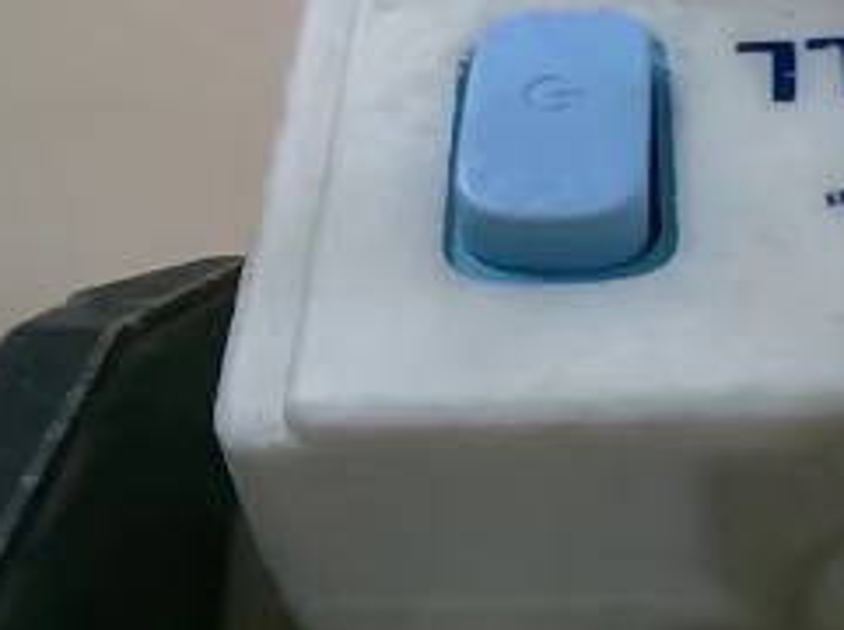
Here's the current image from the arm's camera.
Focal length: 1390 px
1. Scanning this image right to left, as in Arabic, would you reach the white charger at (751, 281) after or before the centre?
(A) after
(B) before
(B) before
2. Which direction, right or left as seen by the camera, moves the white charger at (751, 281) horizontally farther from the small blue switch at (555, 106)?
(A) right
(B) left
(A) right
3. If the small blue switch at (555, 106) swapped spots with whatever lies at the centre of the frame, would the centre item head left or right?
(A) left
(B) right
(B) right
